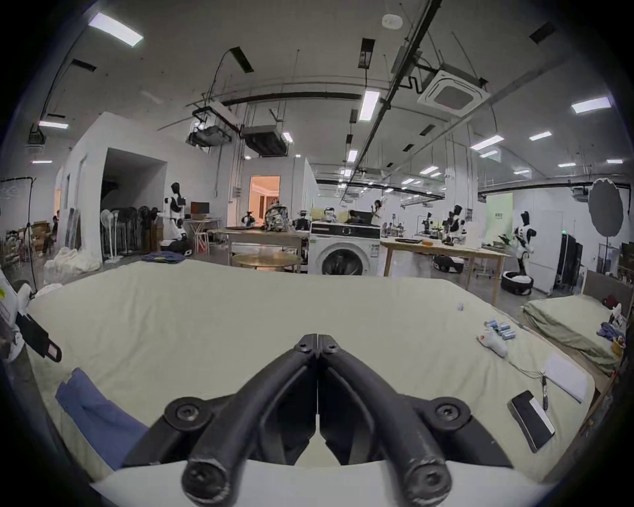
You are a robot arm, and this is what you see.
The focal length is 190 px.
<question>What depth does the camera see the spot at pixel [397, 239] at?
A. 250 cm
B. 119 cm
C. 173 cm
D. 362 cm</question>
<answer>C. 173 cm</answer>
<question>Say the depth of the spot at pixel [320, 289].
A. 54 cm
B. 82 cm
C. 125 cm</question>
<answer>B. 82 cm</answer>
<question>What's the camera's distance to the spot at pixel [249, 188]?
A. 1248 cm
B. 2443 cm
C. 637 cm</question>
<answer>C. 637 cm</answer>
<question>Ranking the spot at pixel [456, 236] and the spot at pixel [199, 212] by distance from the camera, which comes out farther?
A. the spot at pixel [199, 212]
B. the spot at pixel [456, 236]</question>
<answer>A. the spot at pixel [199, 212]</answer>
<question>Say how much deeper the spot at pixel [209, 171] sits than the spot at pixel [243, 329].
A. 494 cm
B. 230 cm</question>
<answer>A. 494 cm</answer>
